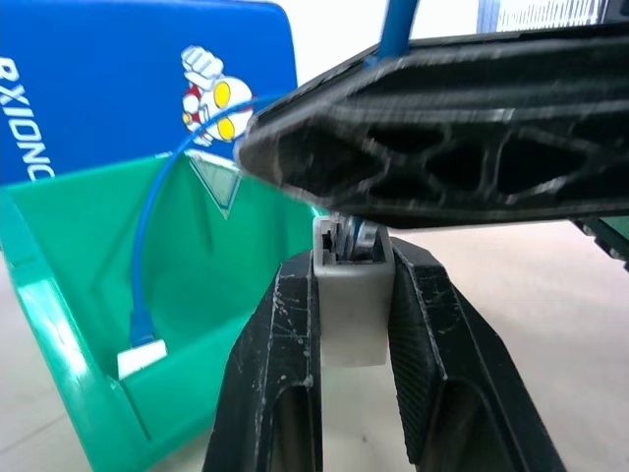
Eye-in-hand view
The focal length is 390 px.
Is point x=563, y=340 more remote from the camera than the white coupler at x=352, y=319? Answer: yes
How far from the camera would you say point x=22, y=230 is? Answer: 6.6 inches
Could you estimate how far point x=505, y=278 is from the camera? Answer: 9.5 inches
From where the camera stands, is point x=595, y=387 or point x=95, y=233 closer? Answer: point x=595, y=387
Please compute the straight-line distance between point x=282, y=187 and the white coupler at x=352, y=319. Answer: 1.4 inches
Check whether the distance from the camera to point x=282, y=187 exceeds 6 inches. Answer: no
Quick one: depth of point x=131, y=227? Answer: 9.3 inches
